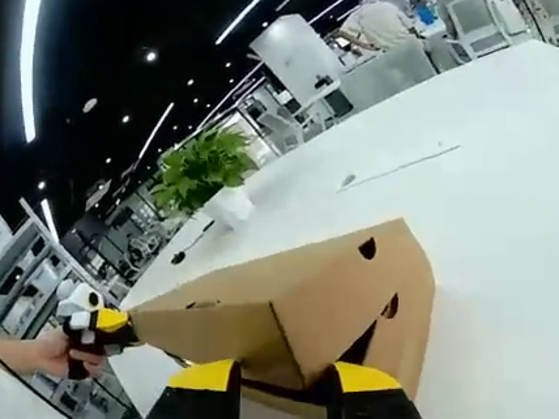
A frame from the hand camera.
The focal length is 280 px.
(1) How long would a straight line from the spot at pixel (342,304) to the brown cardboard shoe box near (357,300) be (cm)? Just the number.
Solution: 1.1
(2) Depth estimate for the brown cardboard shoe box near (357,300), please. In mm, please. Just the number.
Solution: 121
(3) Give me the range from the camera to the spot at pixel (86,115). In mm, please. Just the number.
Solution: 3062
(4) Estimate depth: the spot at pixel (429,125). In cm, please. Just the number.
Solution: 53.7
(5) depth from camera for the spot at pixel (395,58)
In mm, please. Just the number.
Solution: 1013
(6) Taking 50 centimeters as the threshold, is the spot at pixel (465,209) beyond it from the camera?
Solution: Nope.
